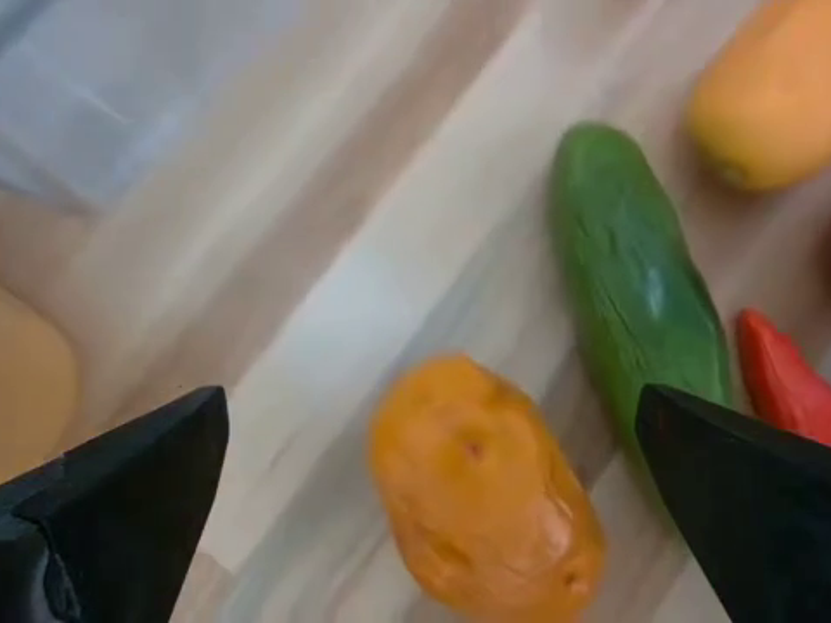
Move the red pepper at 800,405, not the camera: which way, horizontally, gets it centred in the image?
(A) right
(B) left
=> B
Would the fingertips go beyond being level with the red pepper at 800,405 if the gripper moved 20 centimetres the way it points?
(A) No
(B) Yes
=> B
